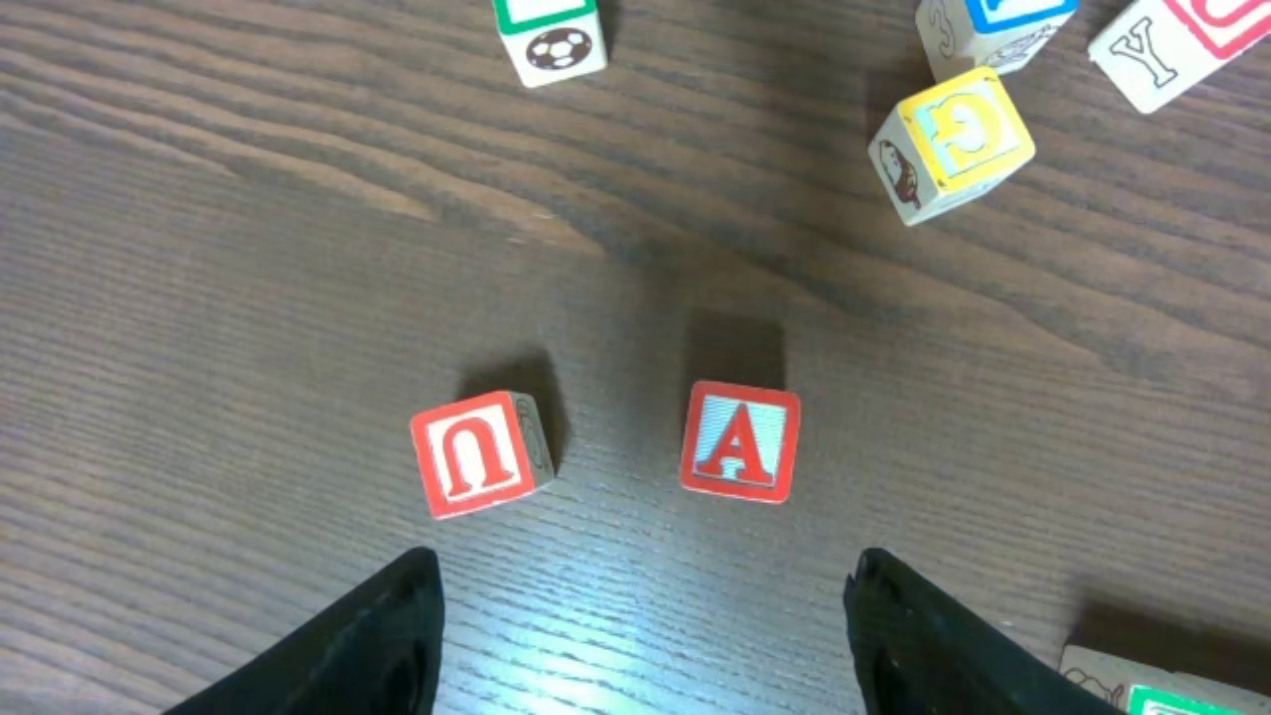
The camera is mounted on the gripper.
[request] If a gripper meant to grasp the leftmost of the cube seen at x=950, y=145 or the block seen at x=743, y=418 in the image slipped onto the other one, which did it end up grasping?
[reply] the cube
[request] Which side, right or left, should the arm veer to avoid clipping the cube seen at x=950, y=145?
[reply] left
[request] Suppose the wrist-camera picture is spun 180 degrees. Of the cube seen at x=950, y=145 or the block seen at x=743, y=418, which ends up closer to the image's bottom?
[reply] the cube
